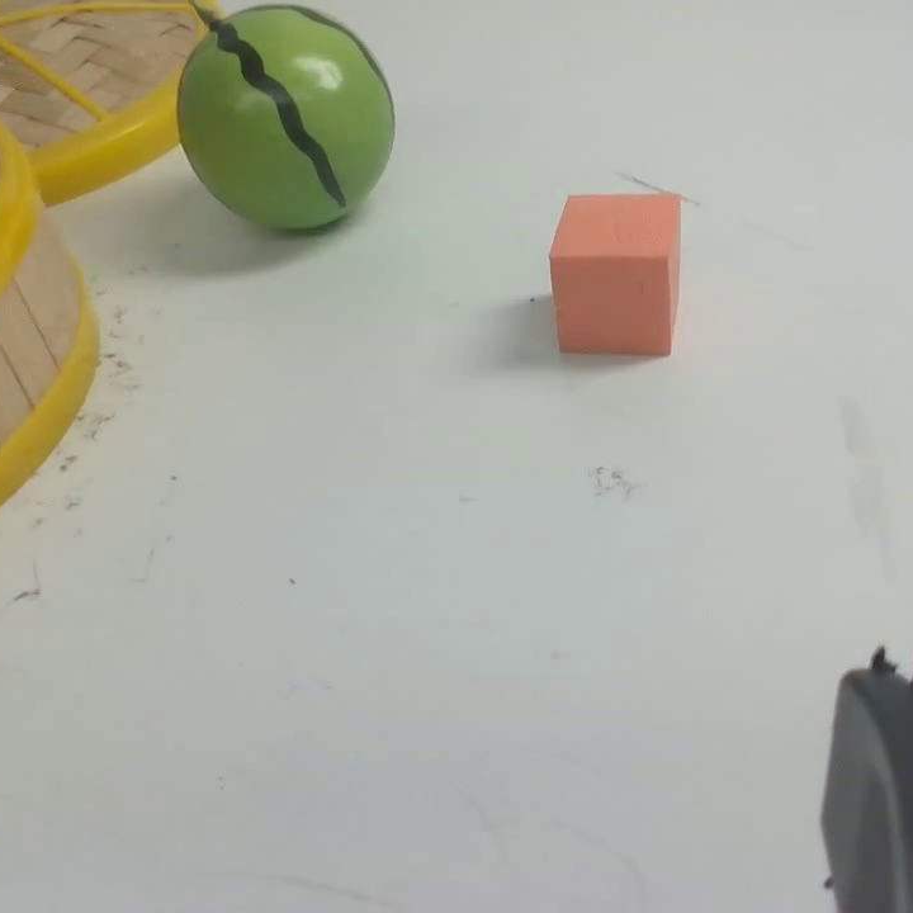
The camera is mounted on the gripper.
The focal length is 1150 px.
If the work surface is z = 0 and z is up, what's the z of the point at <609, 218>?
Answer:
It's 3.7 cm up.
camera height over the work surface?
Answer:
The camera is at 21.6 cm.
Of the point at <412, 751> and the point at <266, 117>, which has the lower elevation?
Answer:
It's the point at <412, 751>.
